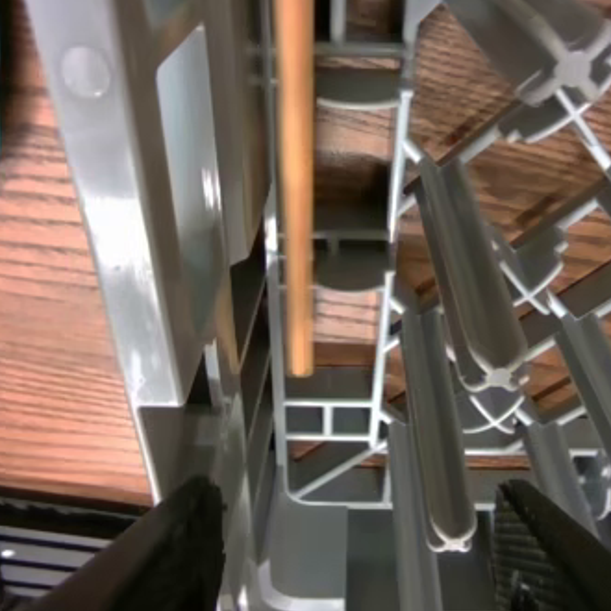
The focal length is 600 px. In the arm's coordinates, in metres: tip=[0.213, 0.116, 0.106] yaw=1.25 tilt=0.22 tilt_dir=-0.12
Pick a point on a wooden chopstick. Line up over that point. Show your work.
Wooden chopstick: pixel (295, 163)
Where the gripper would land: (342, 195)
Error right in the picture ≈ -0.011 m
Error up in the picture ≈ 0.022 m
Picture right, in the arm's axes = (cos(yaw), sin(yaw)) = (cos(1.25), sin(1.25)) = (0.315, 0.949)
Picture up, in the arm's axes = (-sin(yaw), cos(yaw)) = (-0.949, 0.315)
Move = error right · picture right + error up · picture up = -0.011 · (0.315, 0.949) + 0.022 · (-0.949, 0.315) = (-0.024, -0.004) m
New position = tip + move = (0.213, 0.116) + (-0.024, -0.004) = (0.189, 0.112) m
Distance to move = √((-0.024)² + (-0.004)²) = 0.024 m
Lined up before the move (within 0.02 m)? 0.024 ≥ 0.02, so no
